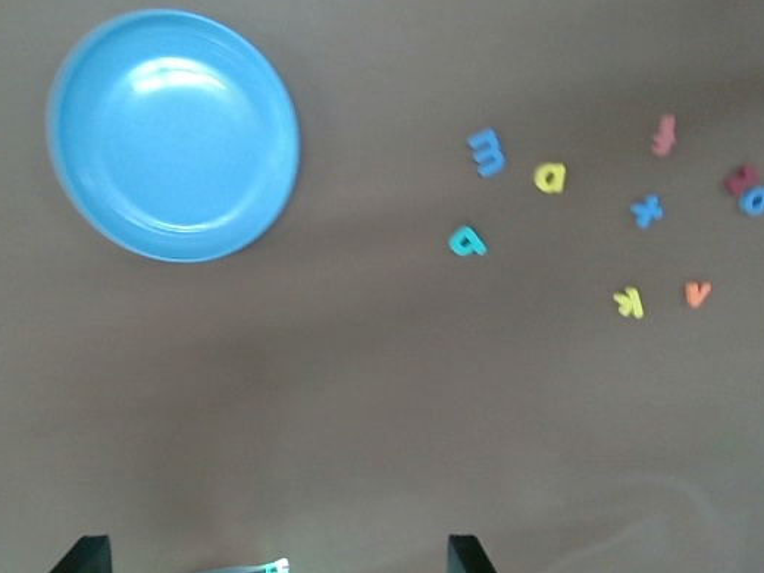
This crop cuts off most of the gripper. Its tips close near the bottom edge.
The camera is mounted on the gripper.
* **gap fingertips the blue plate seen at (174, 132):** 0.407 meters
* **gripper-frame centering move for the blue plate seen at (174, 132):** 0.112 meters to the left; 0.203 meters up
